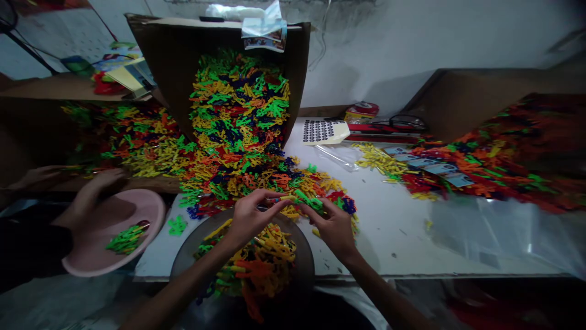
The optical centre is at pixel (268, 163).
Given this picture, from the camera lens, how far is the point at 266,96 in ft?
2.18

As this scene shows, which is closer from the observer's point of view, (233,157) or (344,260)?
(344,260)

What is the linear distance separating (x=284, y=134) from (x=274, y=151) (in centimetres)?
13.0

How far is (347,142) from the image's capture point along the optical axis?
2.939 feet

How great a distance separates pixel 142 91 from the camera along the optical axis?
1.931ft

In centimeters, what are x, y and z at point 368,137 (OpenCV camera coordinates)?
(59.4, -20.5, 85.9)

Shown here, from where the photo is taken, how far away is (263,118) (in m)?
0.70

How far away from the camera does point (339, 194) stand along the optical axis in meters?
0.59

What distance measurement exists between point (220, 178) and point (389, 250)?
655mm

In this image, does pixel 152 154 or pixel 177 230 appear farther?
pixel 152 154

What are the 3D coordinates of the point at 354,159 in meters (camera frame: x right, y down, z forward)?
(0.447, -0.034, 0.753)

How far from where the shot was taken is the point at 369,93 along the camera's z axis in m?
1.01

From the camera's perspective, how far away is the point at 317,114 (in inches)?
46.00

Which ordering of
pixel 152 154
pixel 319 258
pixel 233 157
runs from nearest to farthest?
pixel 319 258
pixel 233 157
pixel 152 154

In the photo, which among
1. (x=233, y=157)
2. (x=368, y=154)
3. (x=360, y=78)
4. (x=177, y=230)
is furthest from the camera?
(x=360, y=78)

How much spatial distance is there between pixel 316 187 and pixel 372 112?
33.25 inches

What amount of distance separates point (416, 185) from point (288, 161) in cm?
57.4

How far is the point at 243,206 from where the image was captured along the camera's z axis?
0.825 feet

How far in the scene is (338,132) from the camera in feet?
2.79

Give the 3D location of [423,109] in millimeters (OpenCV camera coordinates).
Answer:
(986, -459, 914)

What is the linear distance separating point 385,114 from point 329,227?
1222 millimetres

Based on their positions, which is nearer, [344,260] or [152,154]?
[344,260]

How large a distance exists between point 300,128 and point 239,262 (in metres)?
0.98
